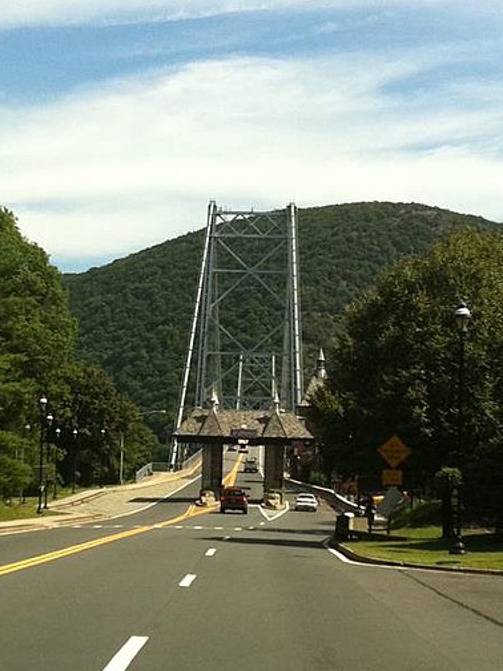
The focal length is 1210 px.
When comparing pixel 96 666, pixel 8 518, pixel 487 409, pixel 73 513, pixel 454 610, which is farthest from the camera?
pixel 73 513

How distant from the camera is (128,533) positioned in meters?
41.1

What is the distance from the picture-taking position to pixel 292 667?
36.8 ft

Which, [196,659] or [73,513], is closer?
[196,659]

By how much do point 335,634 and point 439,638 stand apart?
1197 millimetres

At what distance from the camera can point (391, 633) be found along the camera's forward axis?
1432cm

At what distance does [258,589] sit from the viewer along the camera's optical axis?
65.2ft

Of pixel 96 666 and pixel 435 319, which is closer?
pixel 96 666

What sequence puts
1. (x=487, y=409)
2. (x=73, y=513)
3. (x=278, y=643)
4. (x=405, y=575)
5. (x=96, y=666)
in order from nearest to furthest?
1. (x=96, y=666)
2. (x=278, y=643)
3. (x=405, y=575)
4. (x=487, y=409)
5. (x=73, y=513)

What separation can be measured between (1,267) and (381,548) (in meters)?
38.5

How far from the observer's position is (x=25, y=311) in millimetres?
73401

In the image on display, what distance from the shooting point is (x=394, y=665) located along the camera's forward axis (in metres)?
11.7

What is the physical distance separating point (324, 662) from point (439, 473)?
77.7ft

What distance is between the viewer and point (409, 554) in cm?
3091

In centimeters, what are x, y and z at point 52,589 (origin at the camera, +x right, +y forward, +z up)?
(-303, 1838, -387)

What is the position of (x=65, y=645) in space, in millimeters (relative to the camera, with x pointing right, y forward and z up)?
(-1885, 12246, -3148)

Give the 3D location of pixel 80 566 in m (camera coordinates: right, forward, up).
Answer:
(-3.32, 23.45, -4.50)

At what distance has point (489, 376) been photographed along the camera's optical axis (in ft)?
129

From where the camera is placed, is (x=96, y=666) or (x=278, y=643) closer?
(x=96, y=666)

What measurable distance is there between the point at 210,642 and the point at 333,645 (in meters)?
1.32

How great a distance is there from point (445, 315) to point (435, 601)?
77.7 ft

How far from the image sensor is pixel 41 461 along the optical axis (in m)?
64.8

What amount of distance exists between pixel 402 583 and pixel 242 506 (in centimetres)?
5226
